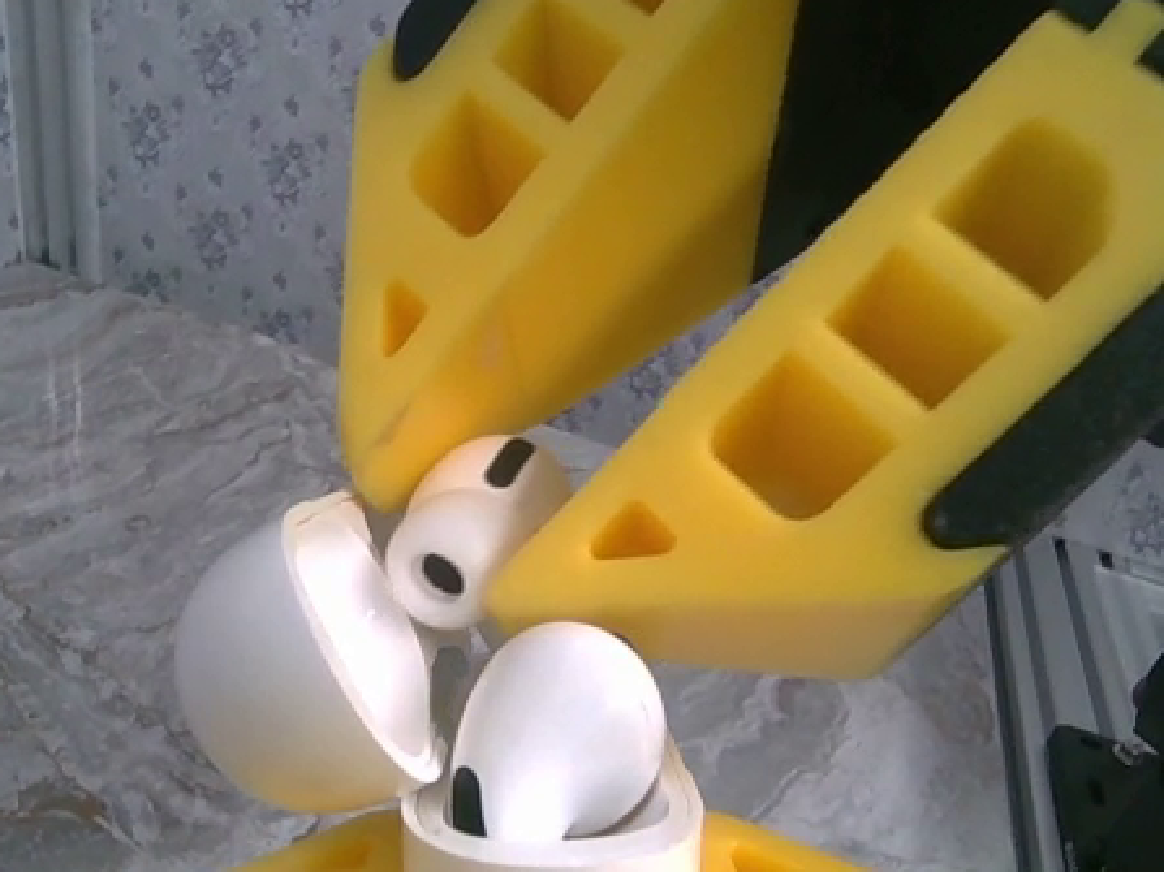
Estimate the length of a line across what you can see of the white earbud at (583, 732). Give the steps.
Actual span ≈ 1.5 cm
Endpoints: (459, 732), (665, 732)
Span in the image = 665 - 459 = 206 px
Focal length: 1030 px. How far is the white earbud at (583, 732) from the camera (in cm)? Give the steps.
Depth = focal length × actual span / span in the image = 1030 × 1.5 / 206 = 7.5 cm
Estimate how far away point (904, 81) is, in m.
0.119
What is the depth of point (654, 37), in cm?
8.4
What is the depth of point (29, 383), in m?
0.612
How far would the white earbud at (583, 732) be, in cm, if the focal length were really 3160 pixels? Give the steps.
Depth = focal length × actual span / span in the image = 3160 × 1.5 / 206 = 23.0 cm
